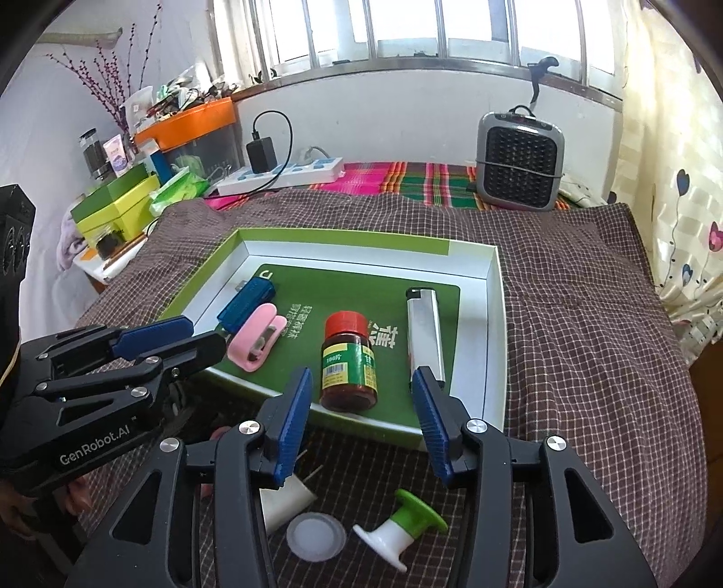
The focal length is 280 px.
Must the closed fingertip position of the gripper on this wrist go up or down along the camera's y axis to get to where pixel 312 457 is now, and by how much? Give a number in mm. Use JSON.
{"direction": "down", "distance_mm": 51}

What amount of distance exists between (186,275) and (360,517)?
0.987ft

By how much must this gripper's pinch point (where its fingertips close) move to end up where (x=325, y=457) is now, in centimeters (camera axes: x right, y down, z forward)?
(-2.0, 5.0, 0.9)

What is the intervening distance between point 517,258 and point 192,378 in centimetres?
29.4

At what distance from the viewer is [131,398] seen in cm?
7.2

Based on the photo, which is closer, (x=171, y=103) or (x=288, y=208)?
(x=288, y=208)

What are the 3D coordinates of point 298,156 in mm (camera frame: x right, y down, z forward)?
(-149, -358, 599)

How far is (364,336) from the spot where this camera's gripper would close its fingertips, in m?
0.034

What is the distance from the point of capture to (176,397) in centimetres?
15.0

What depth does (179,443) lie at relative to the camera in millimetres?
63

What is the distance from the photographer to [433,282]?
21.9 cm

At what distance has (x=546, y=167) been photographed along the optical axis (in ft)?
0.834

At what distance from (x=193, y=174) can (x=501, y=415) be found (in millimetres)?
707

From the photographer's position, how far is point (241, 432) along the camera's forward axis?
0.073 m

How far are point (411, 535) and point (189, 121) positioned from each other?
734mm

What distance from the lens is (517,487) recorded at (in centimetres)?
10.6

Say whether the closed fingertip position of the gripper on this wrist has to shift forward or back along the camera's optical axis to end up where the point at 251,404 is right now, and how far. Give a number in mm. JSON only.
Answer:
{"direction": "forward", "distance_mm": 32}

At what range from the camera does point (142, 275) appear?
0.287m

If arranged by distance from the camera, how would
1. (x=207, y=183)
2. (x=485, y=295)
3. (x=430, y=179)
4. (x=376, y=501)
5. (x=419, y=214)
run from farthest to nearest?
(x=207, y=183) → (x=430, y=179) → (x=419, y=214) → (x=485, y=295) → (x=376, y=501)

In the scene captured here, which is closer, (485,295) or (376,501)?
(376,501)

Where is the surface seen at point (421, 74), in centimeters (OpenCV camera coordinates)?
(11.7, -43.0, 38.2)

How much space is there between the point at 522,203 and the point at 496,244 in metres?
0.111

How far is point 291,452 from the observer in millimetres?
78

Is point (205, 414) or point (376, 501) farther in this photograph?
point (205, 414)

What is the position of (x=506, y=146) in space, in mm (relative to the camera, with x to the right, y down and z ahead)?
(180, -193, 267)

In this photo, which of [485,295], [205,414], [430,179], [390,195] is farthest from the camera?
[430,179]

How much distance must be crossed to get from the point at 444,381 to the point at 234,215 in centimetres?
35.5
